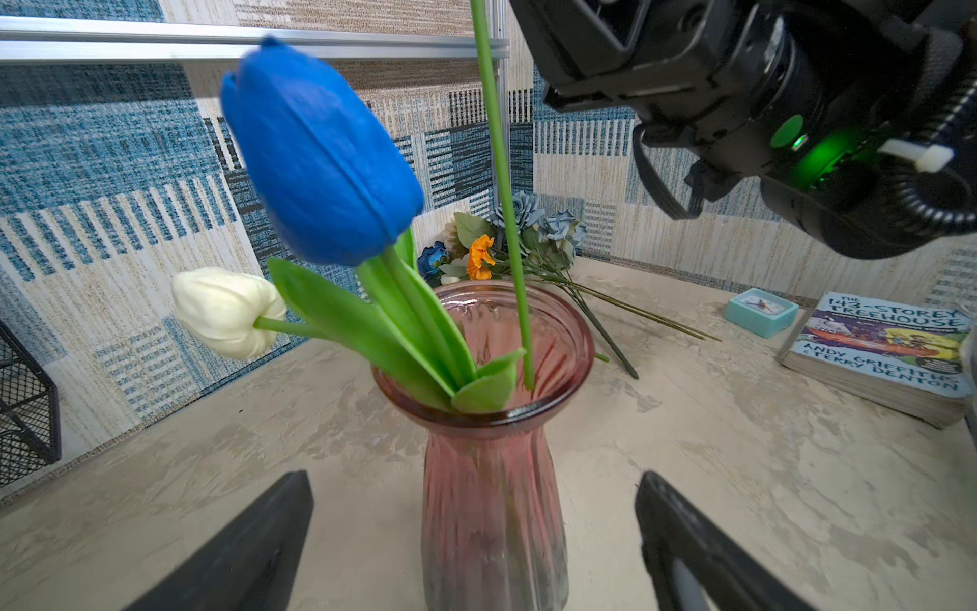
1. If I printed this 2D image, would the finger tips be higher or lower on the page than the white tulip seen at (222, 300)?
lower
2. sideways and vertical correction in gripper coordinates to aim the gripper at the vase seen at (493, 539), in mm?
14 millimeters to the right / 94 millimeters down
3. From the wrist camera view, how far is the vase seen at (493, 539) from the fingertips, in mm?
104 millimeters
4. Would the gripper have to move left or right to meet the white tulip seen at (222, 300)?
left
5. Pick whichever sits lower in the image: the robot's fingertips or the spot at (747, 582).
the spot at (747, 582)
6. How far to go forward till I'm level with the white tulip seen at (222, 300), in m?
0.059 meters
